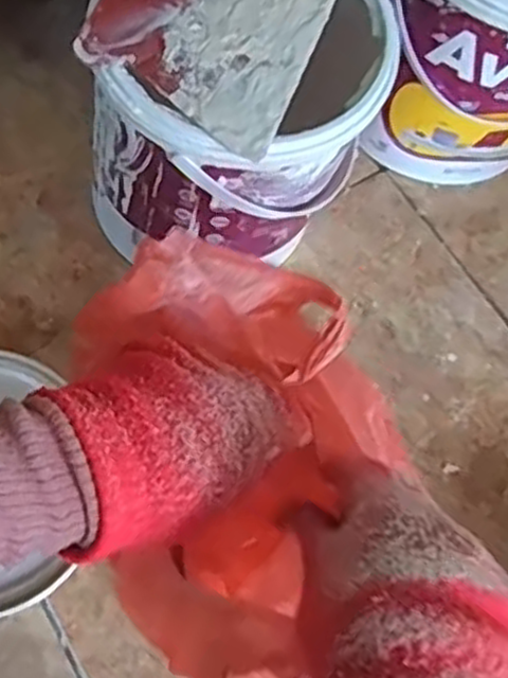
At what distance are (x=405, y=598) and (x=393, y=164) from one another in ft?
1.480

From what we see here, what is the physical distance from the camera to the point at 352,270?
2.086ft

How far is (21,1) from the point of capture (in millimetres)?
607

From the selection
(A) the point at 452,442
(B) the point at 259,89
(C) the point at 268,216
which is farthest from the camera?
(A) the point at 452,442

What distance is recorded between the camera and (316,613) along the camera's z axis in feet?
1.004

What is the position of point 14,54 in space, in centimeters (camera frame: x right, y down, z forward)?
(-20.3, -24.2, 62.9)

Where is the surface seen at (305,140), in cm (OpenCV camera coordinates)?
(2.7, -11.1, 43.9)

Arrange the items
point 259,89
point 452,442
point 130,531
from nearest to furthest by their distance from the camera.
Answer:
point 130,531, point 259,89, point 452,442

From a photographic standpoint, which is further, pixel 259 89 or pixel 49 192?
pixel 49 192

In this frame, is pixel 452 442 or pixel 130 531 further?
pixel 452 442

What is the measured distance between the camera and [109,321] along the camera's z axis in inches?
14.75

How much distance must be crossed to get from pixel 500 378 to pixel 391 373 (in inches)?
3.23

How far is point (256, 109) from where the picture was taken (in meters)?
0.432

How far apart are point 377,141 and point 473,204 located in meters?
0.096

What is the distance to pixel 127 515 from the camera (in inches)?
11.85

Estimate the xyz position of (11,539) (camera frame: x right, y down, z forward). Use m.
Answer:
(-0.088, 0.072, 0.274)

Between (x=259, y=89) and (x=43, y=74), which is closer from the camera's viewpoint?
(x=259, y=89)

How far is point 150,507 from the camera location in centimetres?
31.1

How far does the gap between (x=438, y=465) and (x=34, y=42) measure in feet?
1.509

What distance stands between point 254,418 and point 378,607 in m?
0.097

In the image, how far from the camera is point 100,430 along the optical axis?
0.976 feet

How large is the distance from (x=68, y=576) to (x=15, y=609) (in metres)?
0.039

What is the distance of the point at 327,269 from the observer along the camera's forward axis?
0.630m
